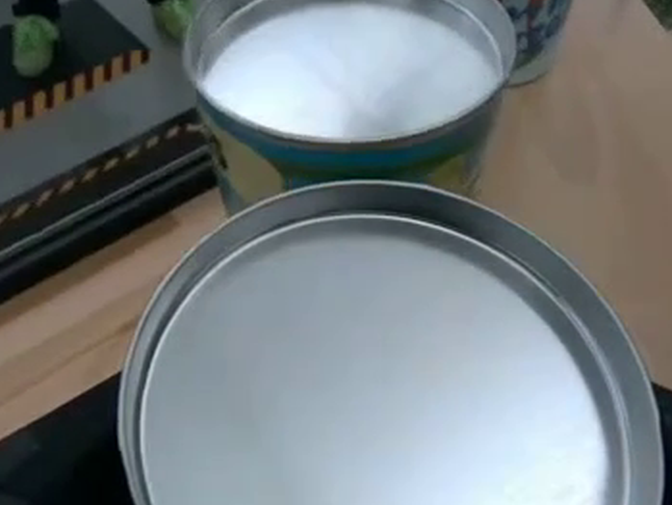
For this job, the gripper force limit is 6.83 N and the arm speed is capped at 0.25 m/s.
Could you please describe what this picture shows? Round metal containers with silvery tops are seen from above on and around a light wood-coloured surface, with a dark and grey object with striped edging and some small green items at the upper left.
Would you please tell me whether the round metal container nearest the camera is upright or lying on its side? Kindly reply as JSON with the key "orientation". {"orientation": "upright"}
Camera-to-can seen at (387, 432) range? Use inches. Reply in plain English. Somewhere near 3.2 inches.
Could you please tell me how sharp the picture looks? The picture looks rather soft and slightly blurry.
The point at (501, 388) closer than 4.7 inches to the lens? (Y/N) Y.
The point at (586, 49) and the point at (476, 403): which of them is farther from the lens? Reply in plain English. Probably the point at (586, 49).
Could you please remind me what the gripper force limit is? It is 6.83 N.
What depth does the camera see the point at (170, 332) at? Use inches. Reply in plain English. Roughly 3.4 inches from the viewpoint.
